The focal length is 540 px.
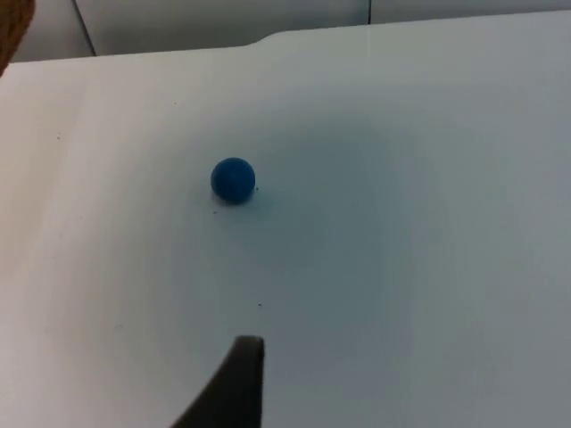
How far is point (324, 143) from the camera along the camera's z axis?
0.588 m

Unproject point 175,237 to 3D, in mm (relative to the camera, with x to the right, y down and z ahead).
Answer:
(-104, 8, 516)

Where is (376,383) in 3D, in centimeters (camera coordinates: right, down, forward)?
(6.8, 11.4, 40.3)

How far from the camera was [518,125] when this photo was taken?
579 mm

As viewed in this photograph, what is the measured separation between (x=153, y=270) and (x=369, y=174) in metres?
0.232

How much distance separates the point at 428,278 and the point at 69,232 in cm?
34.0

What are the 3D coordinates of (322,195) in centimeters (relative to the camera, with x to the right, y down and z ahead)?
(3.8, -3.3, 53.6)

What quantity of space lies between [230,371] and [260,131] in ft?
1.742

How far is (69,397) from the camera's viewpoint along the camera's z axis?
0.420 meters

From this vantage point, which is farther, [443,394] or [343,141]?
[343,141]

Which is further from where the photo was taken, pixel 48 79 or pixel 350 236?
pixel 48 79

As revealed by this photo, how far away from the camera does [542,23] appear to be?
707mm

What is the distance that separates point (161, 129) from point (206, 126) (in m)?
0.052

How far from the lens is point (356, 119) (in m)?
0.609

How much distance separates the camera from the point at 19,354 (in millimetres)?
446

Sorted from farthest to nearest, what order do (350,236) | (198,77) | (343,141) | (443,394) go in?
(198,77) > (343,141) > (350,236) > (443,394)

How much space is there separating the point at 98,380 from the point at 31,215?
21.0cm

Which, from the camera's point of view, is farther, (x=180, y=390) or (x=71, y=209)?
(x=71, y=209)

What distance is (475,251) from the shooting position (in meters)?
0.474

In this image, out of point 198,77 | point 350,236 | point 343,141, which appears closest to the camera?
point 350,236

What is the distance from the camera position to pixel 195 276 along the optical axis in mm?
483

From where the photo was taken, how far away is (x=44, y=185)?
0.578 metres

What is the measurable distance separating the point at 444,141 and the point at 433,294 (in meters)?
0.196
